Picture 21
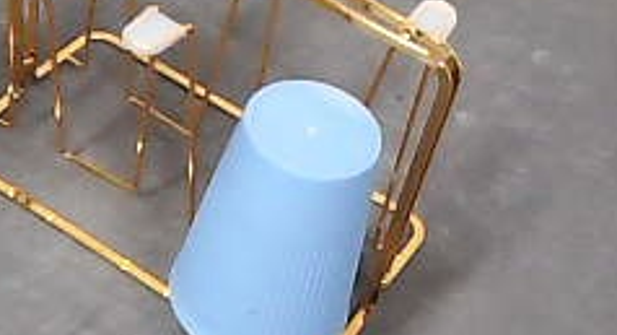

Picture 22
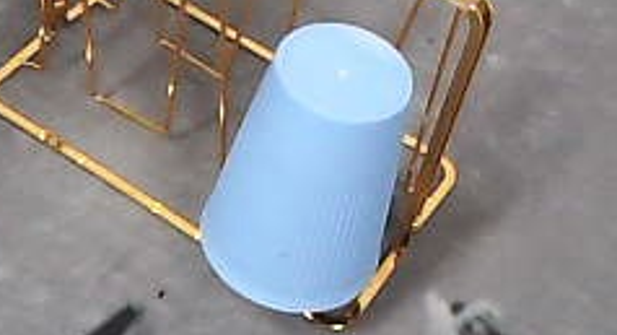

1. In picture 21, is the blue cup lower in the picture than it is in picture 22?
yes
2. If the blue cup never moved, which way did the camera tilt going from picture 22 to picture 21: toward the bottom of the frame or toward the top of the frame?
toward the top of the frame
